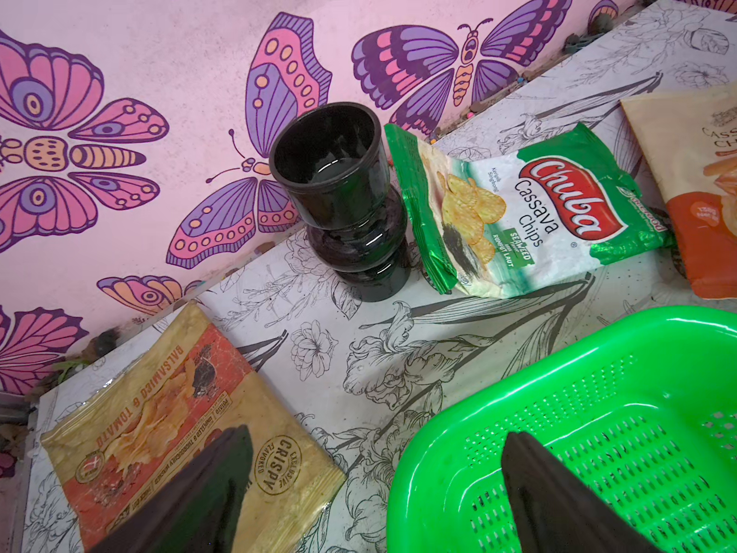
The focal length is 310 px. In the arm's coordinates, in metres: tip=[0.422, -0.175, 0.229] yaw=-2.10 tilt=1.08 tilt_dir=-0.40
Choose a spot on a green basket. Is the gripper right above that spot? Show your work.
Green basket: at (682, 409)
Spot straight below the gripper: (424, 471)
Error right in the image ~ 0.191 m
Error up in the image ~ 0.039 m
Image right, in the arm's axes = (cos(yaw), sin(yaw)) = (cos(-2.10), sin(-2.10)) = (-0.505, -0.863)
Image up, in the arm's axes = (-sin(yaw), cos(yaw)) = (0.863, -0.505)
Move = error right * image right + error up * image up = 0.191 * (-0.505, -0.863) + 0.039 * (0.863, -0.505) = (-0.063, -0.185) m
Target = tip + move = (0.422, -0.175) + (-0.063, -0.185) = (0.359, -0.360) m
Length of the move = sqrt((-0.063)**2 + (-0.185)**2) = 0.195 m
Lined up (within 0.02 m)? 0.195 >= 0.02, so no
